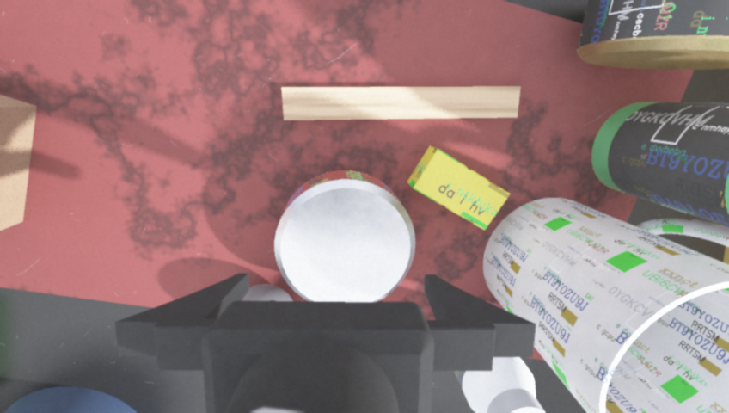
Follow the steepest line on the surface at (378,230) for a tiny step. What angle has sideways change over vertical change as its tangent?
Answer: 90 degrees
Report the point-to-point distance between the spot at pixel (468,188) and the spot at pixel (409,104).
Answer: 2.5 inches
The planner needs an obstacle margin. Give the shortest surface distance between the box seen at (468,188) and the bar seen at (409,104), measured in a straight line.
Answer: 0.7 inches
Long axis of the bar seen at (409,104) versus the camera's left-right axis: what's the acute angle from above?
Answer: 0 degrees
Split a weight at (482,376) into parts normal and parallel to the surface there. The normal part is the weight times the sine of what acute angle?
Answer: 25 degrees
